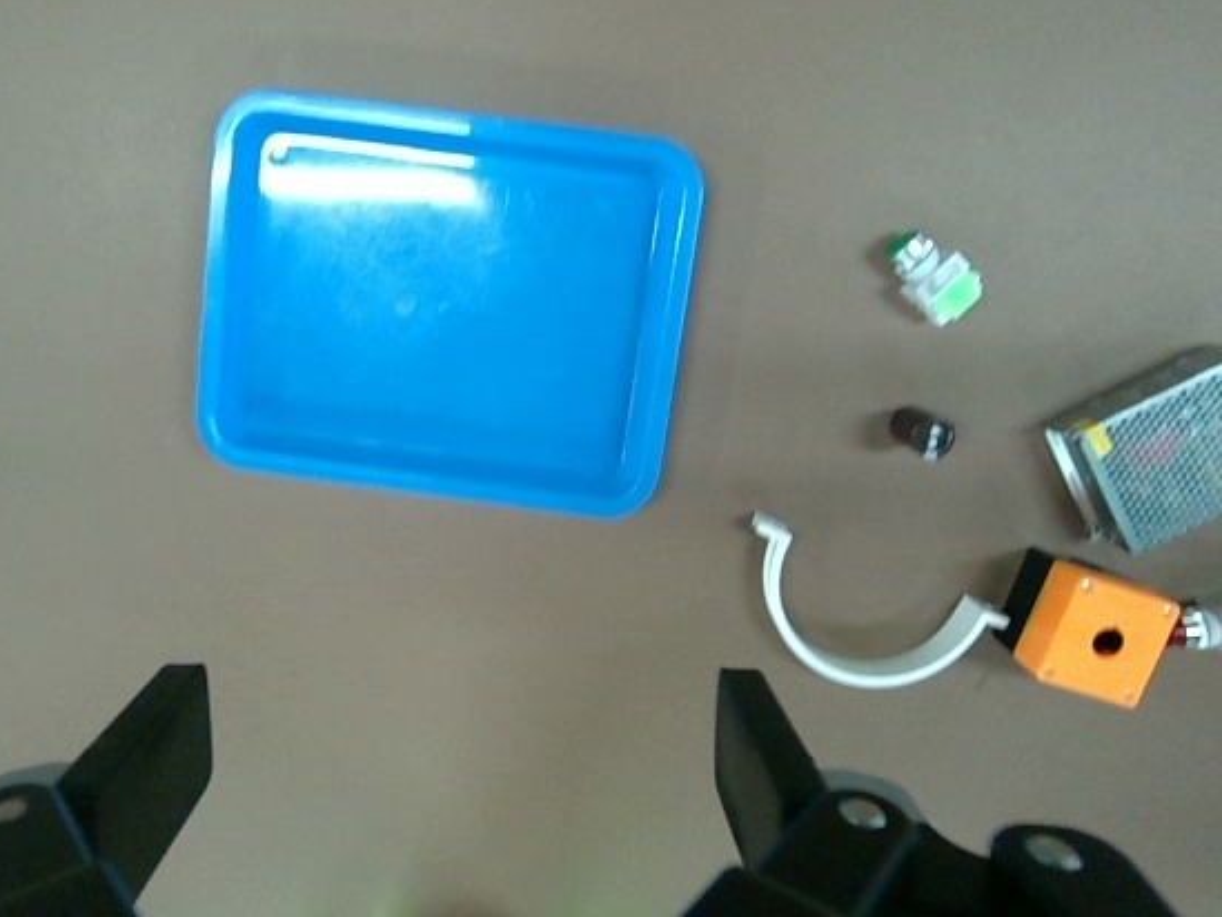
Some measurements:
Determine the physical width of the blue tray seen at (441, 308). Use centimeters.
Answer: around 33.2 cm
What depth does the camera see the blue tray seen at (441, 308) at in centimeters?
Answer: around 62.2 cm
